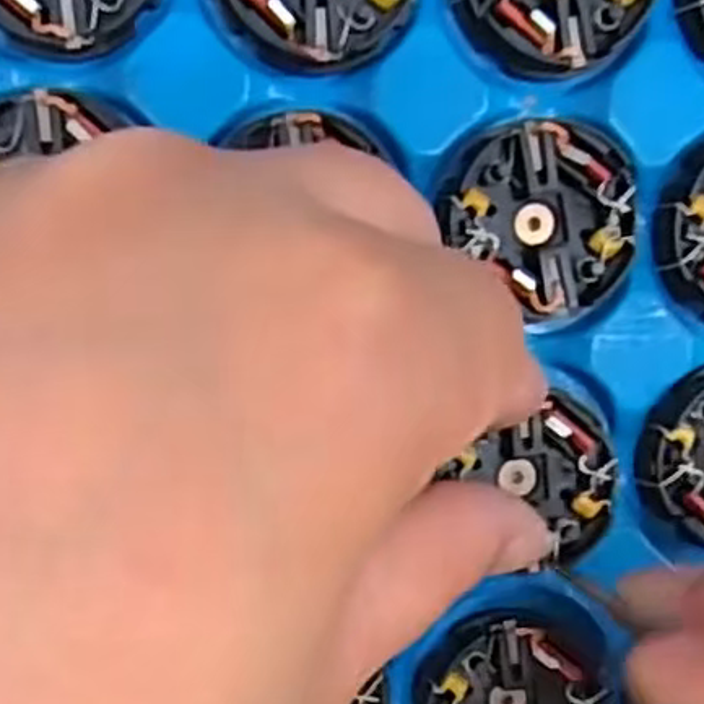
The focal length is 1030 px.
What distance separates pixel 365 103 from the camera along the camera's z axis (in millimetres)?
169

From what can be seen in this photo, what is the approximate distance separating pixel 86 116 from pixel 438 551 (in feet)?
0.272

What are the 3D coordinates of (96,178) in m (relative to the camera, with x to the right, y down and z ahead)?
(-0.023, -0.015, 0.092)

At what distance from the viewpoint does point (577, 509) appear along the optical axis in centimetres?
17.5

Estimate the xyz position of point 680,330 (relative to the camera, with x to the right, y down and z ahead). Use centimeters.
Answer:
(5.5, -0.3, 17.9)

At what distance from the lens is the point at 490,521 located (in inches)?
5.89

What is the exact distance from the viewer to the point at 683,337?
0.179 metres

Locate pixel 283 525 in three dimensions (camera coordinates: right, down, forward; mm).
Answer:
(-6, 15, 84)

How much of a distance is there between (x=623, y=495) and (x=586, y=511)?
0.036ft

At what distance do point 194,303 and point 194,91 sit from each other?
0.289 ft

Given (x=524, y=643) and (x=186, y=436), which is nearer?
(x=186, y=436)

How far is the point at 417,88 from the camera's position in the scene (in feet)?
0.561

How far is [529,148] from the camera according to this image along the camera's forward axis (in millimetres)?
170

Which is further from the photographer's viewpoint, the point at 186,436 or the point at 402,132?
the point at 402,132

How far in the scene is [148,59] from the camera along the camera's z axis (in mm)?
163

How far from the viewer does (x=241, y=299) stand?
86mm

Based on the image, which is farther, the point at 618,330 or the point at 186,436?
the point at 618,330

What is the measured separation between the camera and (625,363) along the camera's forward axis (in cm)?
17.9

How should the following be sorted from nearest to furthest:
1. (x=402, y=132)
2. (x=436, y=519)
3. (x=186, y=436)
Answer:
(x=186, y=436) → (x=436, y=519) → (x=402, y=132)

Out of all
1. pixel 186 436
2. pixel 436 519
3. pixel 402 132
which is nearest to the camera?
pixel 186 436

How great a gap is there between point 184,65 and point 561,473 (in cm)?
9.1

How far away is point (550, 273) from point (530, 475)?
3.4 centimetres
